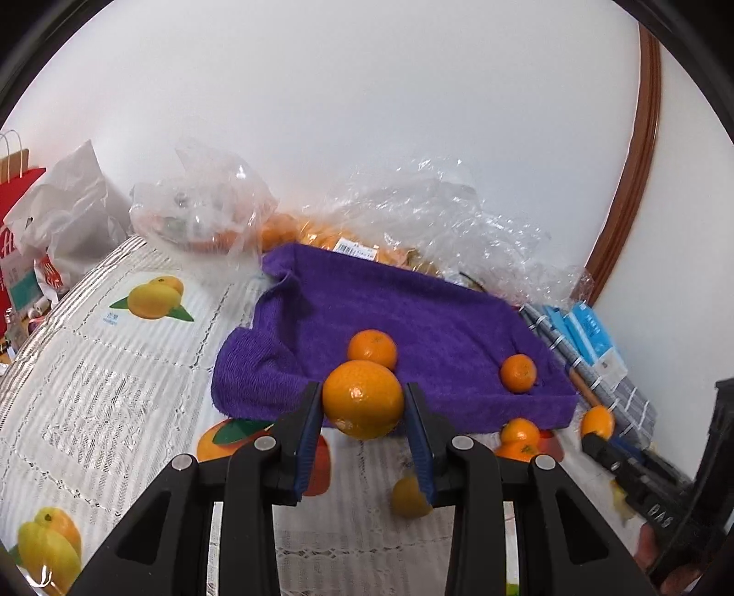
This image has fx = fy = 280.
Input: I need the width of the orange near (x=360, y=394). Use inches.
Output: Around 1.3 in.
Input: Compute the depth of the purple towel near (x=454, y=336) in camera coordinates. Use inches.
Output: Around 12.8 in.
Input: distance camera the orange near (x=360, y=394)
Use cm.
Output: Around 10.3 cm.
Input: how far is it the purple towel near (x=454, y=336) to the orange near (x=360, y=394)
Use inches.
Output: Around 9.8 in.
